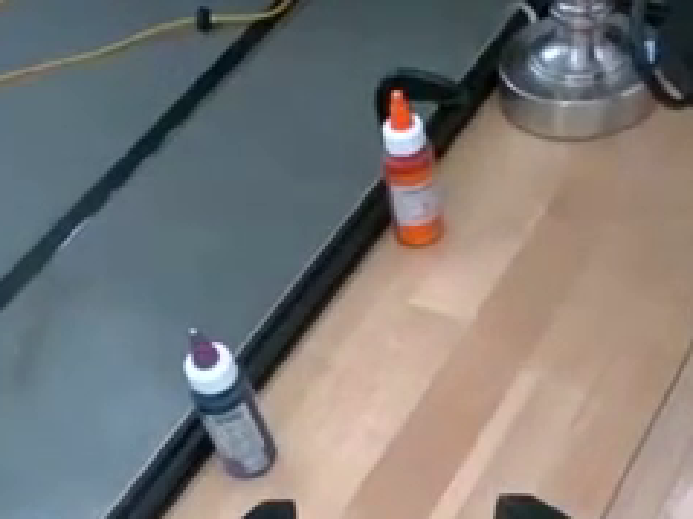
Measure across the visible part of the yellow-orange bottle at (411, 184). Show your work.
Real span ~ 11.3 cm
Endpoints: (396, 90), (422, 245)
Span in pixels = sqrt((422 - 396)**2 + (245 - 90)**2) = 157 px
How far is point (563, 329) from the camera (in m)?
0.606
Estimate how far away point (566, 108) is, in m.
0.710
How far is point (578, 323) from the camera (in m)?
0.607
